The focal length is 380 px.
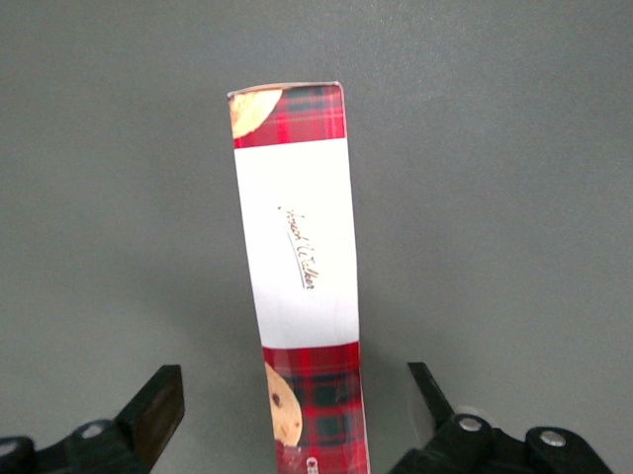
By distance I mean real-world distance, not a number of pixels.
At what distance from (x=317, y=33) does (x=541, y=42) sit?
118 millimetres

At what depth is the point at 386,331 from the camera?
0.23 m

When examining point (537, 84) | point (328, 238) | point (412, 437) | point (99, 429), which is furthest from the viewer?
point (412, 437)

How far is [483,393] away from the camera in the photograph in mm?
235

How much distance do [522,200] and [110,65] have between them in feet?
0.81

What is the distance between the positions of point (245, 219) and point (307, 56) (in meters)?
0.10

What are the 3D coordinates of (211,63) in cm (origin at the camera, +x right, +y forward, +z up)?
(-6.0, 21.3, 10.0)

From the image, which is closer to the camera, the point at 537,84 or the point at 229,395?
the point at 537,84

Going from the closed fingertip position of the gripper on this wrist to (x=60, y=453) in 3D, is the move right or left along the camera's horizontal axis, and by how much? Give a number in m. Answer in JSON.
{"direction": "left", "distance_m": 0.055}

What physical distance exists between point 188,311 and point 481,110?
207 mm

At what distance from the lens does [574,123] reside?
0.673ft

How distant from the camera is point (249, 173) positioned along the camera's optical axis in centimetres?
15.9

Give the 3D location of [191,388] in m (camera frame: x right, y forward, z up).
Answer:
(-0.083, 0.247, -0.095)

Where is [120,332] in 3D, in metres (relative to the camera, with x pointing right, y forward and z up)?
(-0.127, 0.244, -0.058)

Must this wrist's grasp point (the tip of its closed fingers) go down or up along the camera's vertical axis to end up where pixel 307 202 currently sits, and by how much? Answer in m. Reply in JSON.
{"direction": "up", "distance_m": 0.068}

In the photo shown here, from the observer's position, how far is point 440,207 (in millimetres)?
218

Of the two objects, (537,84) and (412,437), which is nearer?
(537,84)

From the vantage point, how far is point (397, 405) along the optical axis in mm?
240

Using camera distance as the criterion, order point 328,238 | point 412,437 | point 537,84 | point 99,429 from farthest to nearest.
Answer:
point 412,437
point 537,84
point 328,238
point 99,429

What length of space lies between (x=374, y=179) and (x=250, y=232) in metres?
0.09

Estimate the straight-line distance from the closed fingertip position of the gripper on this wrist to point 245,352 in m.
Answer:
0.09

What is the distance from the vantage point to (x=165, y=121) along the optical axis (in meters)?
0.22

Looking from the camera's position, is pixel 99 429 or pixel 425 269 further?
pixel 425 269

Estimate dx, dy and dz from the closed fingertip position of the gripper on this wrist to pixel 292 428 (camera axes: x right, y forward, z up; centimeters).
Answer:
(0.0, 1.4, -3.4)

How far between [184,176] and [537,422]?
10.33 inches

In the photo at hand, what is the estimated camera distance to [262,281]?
0.546ft

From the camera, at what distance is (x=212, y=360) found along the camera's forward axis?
243 mm
